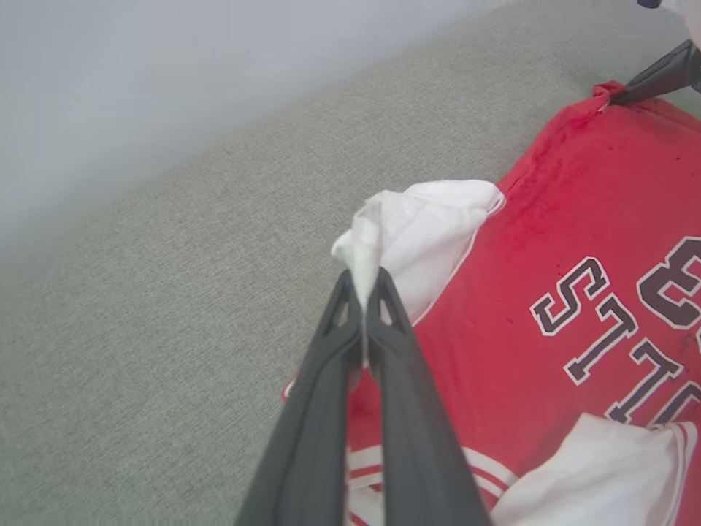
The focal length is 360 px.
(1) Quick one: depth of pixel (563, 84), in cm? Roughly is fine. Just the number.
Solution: 34
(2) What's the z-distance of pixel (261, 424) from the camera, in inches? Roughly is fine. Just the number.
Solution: 8
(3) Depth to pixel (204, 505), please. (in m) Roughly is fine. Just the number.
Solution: 0.20
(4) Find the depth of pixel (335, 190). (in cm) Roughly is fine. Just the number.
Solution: 30
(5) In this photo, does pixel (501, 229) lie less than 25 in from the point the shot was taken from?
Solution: Yes
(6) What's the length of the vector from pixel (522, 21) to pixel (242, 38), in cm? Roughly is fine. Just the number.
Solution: 35
